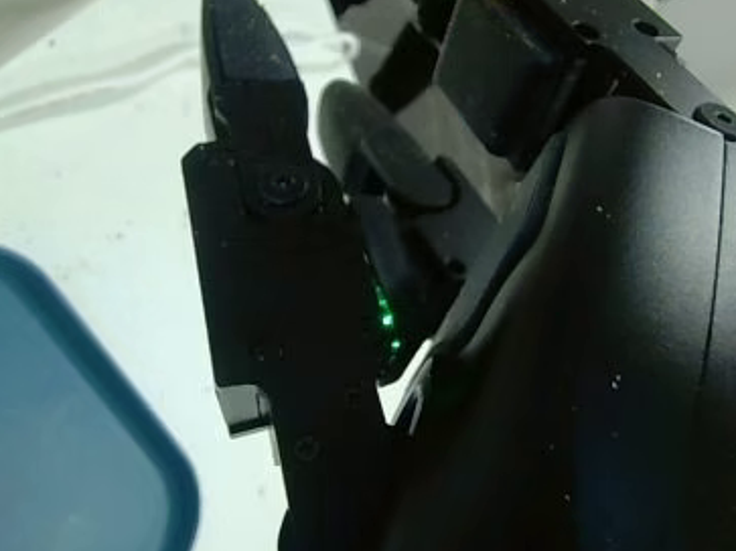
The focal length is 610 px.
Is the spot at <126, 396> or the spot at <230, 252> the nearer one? the spot at <230, 252>
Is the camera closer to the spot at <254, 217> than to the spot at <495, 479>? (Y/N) N
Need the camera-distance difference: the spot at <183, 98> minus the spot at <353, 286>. ~27.4 cm
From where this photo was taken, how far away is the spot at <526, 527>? ~5.8 cm
